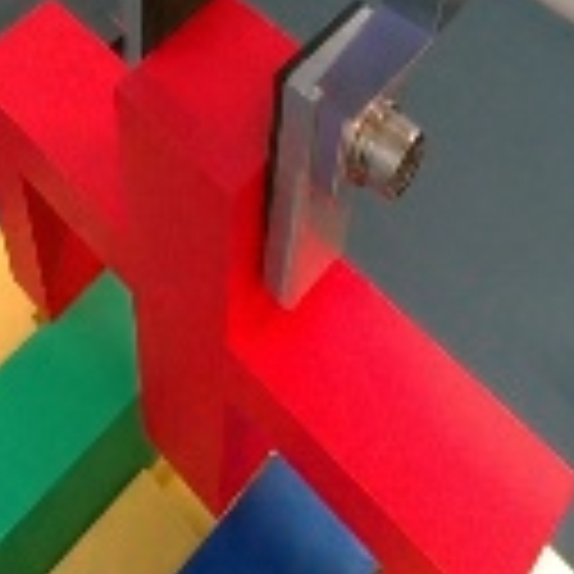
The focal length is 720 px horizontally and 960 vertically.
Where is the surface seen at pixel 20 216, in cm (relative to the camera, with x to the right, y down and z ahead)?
(-7.6, -1.5, 19.7)

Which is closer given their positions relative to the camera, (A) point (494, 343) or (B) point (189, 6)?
(B) point (189, 6)

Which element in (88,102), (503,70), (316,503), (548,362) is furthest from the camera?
(503,70)

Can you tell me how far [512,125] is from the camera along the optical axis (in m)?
0.410

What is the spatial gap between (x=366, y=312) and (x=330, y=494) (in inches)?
1.14

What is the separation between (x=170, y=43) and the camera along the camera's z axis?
5.33 inches

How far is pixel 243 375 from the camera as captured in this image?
14.4 cm

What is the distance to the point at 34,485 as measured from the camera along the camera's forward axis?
0.190m

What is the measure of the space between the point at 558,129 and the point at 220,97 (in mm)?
327

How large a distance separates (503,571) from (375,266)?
9.04 inches

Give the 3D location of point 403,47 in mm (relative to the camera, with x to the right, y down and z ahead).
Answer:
(17, -27, 114)

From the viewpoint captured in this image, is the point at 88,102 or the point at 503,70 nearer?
the point at 88,102

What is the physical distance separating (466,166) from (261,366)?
0.905 ft

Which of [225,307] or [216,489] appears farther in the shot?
[216,489]

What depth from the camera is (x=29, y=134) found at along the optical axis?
0.546ft

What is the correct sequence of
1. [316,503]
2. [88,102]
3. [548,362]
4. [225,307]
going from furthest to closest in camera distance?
[548,362] → [316,503] → [88,102] → [225,307]

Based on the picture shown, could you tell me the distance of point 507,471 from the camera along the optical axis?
137 mm

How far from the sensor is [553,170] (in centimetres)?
39.8

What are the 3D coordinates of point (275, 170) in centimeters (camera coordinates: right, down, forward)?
(-0.2, -1.5, 12.3)

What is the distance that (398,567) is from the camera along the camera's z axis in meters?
0.136

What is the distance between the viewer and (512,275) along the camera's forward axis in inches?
14.23
